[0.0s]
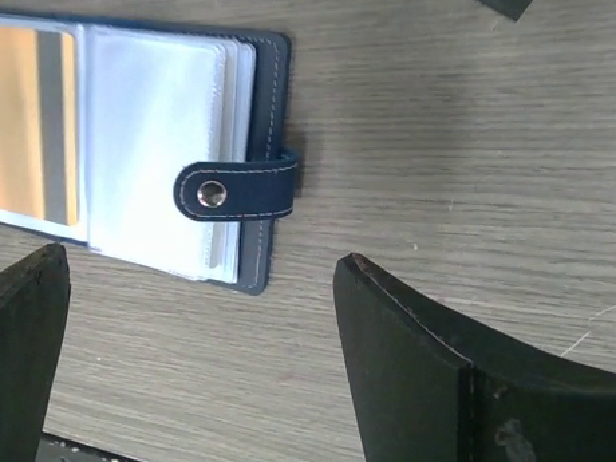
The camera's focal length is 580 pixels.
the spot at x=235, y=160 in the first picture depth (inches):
8.4
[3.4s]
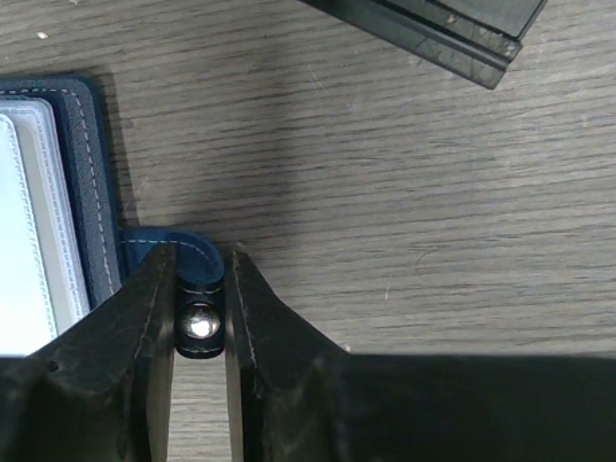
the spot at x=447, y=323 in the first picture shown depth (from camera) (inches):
4.0
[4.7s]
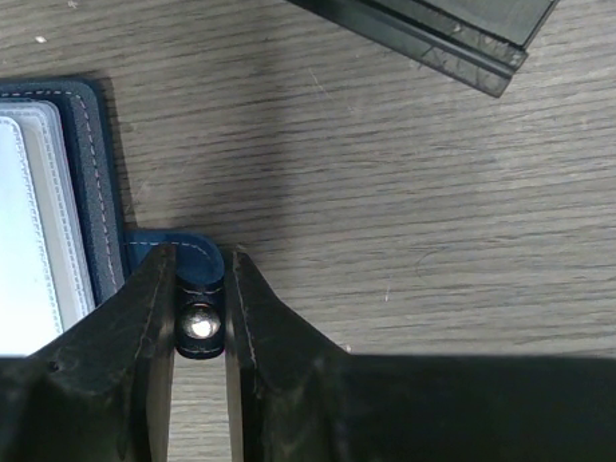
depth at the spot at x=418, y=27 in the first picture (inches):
7.5
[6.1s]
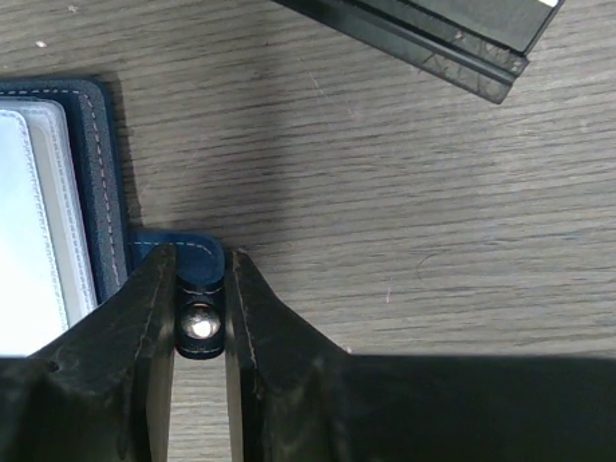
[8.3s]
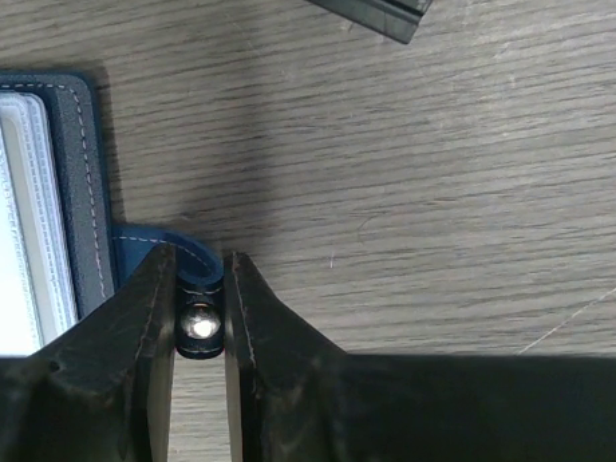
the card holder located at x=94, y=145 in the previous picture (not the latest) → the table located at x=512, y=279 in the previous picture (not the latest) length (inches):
4.2
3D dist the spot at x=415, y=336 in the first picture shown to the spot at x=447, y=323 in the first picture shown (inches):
0.3
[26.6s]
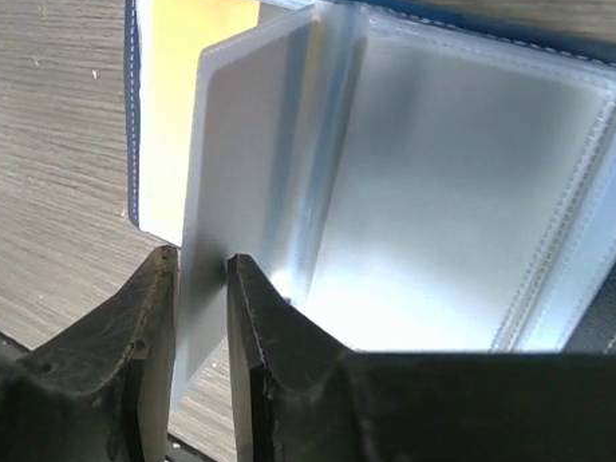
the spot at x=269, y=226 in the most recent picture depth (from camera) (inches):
6.4
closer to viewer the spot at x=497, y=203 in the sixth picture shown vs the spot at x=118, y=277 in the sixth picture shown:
spot at x=497, y=203 in the sixth picture shown
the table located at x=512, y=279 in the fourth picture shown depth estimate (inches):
6.0
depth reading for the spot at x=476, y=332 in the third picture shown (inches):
6.3
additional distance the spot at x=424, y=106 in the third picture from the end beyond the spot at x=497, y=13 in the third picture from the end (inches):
1.8
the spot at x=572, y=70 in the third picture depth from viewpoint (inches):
5.1
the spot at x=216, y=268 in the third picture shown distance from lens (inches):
5.6
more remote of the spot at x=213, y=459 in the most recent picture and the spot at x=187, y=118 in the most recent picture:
spot at x=213, y=459 in the most recent picture
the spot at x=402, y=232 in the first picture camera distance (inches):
8.5
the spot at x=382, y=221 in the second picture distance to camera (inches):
5.7
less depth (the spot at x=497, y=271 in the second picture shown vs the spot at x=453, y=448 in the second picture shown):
spot at x=453, y=448 in the second picture shown
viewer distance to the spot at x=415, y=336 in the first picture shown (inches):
3.8
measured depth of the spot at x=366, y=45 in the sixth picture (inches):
5.6
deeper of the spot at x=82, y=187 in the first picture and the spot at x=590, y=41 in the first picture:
spot at x=82, y=187 in the first picture
